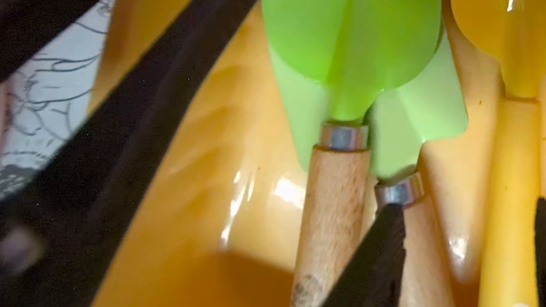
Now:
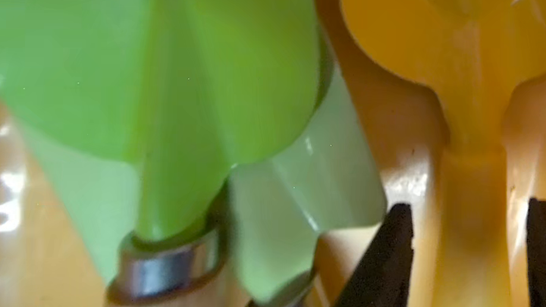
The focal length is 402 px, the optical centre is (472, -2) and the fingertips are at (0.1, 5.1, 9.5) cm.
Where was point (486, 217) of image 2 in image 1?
[531, 134]
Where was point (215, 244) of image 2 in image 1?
[366, 135]
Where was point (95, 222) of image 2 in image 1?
[300, 119]
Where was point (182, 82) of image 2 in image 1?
[364, 35]
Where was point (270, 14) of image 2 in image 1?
[416, 0]
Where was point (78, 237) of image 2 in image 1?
[288, 132]
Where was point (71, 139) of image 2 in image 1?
[301, 64]
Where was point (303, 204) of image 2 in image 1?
[415, 122]
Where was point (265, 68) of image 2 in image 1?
[408, 31]
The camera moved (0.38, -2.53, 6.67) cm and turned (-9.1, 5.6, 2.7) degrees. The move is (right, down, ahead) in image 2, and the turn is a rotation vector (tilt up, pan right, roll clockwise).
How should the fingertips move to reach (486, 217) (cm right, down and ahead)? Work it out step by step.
Match in image 1: (531, 134)
Lens distortion: small
With the camera's turn undone = (531, 134) rotated by (9.1, -5.6, -2.7) degrees = (494, 63)
Disparity in y = 63 - 217 = -154 px
Pixels from centre = 63 - (-2) = 65 px
Depth = (focal length · move down - pixels from centre · move ahead) / disparity = (402 · (-2.53) - 65 · 6.67) / (-154) = (-1017.06 - 433.55) / (-154) = -1450.61 / (-154) = 9.4 cm
Right of the camera ≈ 0.3 cm
Down from the camera ≈ 4.8 cm
From the fingertips = (right, down, depth) - fingertips = (0.3, 4.8, 9.4) - (0.1, 5.1, 9.5) = (0.2, -0.3, -0.1) cm
Between the fingers? yes
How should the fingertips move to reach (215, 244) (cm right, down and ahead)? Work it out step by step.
Match in image 1: (366, 135)
Lens distortion: small
With the camera's turn undone = (366, 135) rotated by (9.1, -5.6, -2.7) degrees = (333, 75)
Disparity in y = 75 - 244 = -169 px
Pixels from centre = 75 - (-2) = 77 px
Depth = (focal length · move down - pixels from centre · move ahead) / disparity = (402 · (-2.53) - 77 · 6.67) / (-169) = (-1017.06 - 513.59) / (-169) = -1530.65 / (-169) = 9.1 cm
Right of the camera ≈ -5.8 cm
Down from the camera ≈ 5.2 cm
From the fingertips = (right, down, depth) - fingertips = (-5.8, 5.2, 9.1) - (0.1, 5.1, 9.5) = (-5.9, 0.1, -0.4) cm
Between the fingers? no
